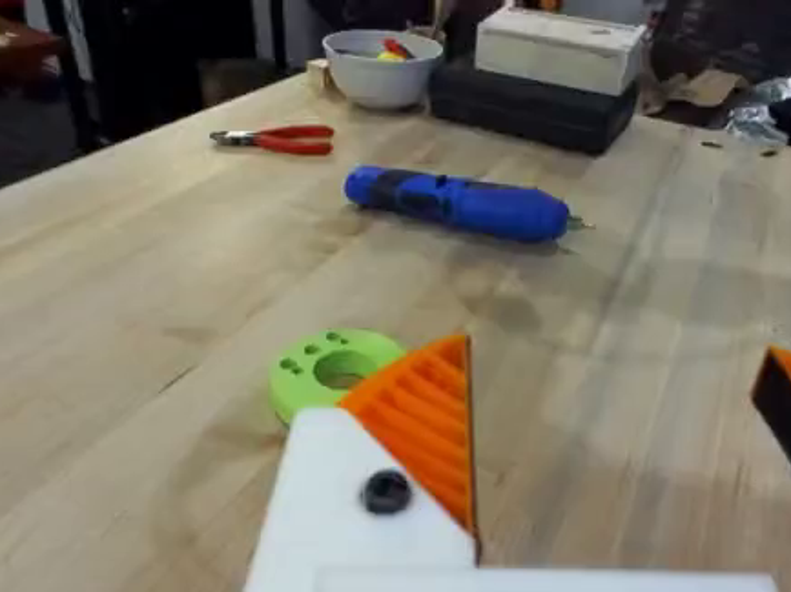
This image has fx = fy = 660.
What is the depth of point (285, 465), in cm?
13.6
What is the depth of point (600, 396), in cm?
43.1
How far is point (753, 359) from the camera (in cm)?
47.9
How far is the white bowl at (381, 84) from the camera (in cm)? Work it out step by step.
True size ≈ 12.2 cm
Edge pixels: (330, 69), (432, 69)
Apparent size = 432 - 330 = 102 px
Distance = focal length · true size / apparent size = 660 · 12.2 / 102 = 78.9 cm
